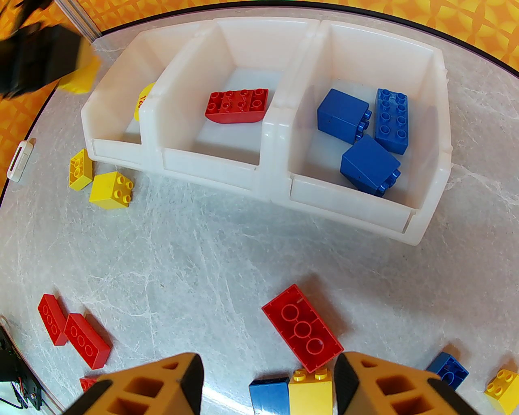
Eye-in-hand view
which way from the yellow lego @ column 310, row 388 are the jaws in the image, right or left?
left
Tell me if the fingertips are on the left or right side of the upturned red lego @ column 301, row 332 as seen in the image.
left
If the fingertips moved straight toward the blue lego @ column 269, row 396 and could travel 3 inches, would they reach it?
no
